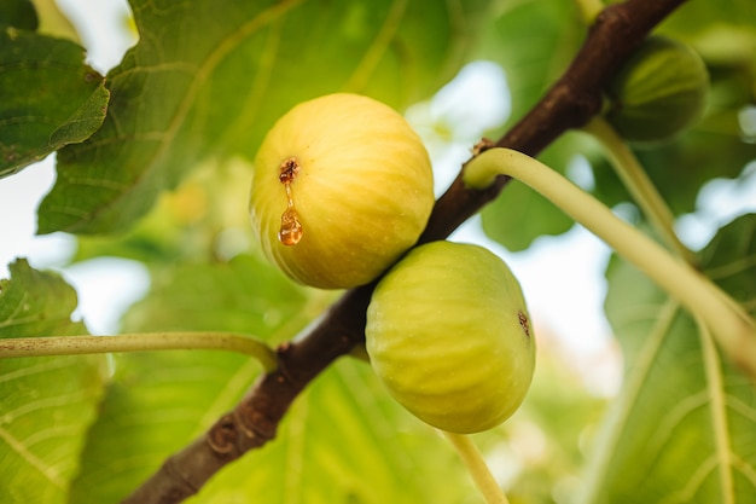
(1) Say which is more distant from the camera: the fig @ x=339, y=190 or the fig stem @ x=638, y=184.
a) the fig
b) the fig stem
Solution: b
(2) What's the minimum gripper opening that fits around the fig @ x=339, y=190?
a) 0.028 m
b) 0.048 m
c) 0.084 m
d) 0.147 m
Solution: b
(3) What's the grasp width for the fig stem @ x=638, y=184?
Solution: 0.007 m
